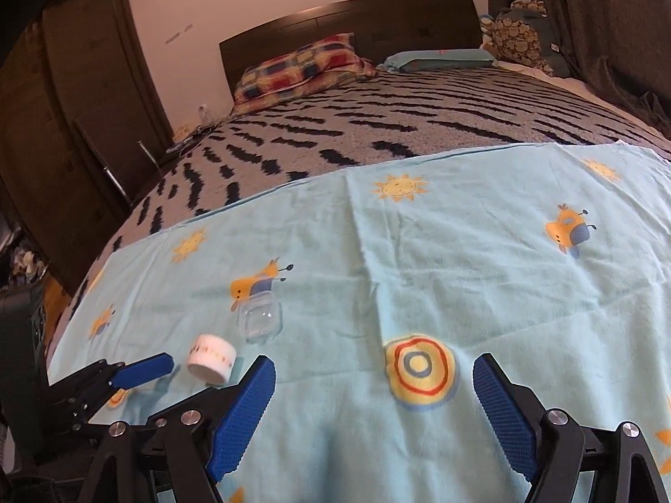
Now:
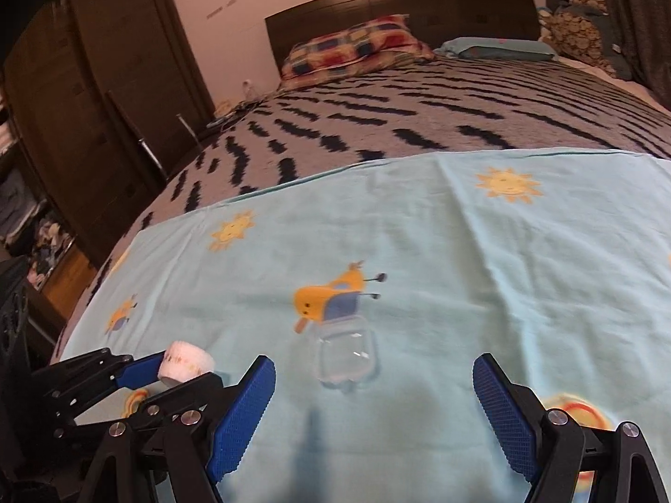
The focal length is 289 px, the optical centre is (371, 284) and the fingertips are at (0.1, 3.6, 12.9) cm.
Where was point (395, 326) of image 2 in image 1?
[295, 297]
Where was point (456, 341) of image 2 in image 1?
[335, 303]
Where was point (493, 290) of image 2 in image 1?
[362, 265]
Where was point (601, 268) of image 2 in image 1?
[460, 240]
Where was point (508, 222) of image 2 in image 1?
[387, 216]
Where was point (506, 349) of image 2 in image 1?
[366, 304]
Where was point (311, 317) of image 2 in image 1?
[241, 299]
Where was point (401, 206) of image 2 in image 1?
[311, 214]
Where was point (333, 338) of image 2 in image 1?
[254, 310]
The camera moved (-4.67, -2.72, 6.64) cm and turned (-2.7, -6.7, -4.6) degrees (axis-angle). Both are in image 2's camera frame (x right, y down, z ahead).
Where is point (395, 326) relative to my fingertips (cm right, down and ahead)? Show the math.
Match in image 1: (295, 297)
Lens distortion: small
Corrected for the turn = (295, 297) rotated by (2.7, 6.7, 4.6) degrees = (330, 279)
Shift in x = 330 − 395 = -65 px
Pixels from centre = 330 − 371 = -41 px
Depth = (focal length × move right − pixels from centre × move ahead) ÷ shift = (289 × (-4.67) − (-41) × 6.64) ÷ (-65) = (-1349.63 − (-272.24)) ÷ (-65) = -1077.39 ÷ (-65) = 16.6 cm
Right of the camera = (x − centre x) × depth ÷ focal length = (395 − 371) × 16.6 ÷ 289 = 1.4 cm
Down from the camera = (y − centre y) × depth ÷ focal length = (326 − 284) × 16.6 ÷ 289 = 2.4 cm
From the fingertips = (right, down, depth) − fingertips = (1.4, 2.4, 16.6) − (0.1, 3.6, 12.9) = (1.3, -1.2, 3.7) cm
Is that point where the fingertips would close? no
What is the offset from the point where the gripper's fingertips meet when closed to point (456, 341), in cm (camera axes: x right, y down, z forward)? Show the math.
Match in image 1: (335, 303)
Lens distortion: small
Corrected for the turn = (335, 303) rotated by (2.7, 6.7, 4.6) degrees = (368, 288)
Shift in x = 368 − 456 = -88 px
Pixels from centre = 368 − 371 = -3 px
Depth = (focal length × move right − pixels from centre × move ahead) ÷ shift = (289 × (-4.67) − (-3) × 6.64) ÷ (-88) = (-1349.63 − (-19.92)) ÷ (-88) = -1329.71 ÷ (-88) = 15.1 cm
Right of the camera ≈ 4.7 cm
Down from the camera ≈ 3.1 cm
From the fingertips = (right, down, depth) − fingertips = (4.7, 3.1, 15.1) − (0.1, 3.6, 12.9) = (4.6, -0.5, 2.2) cm
Is that point where the fingertips would close? no
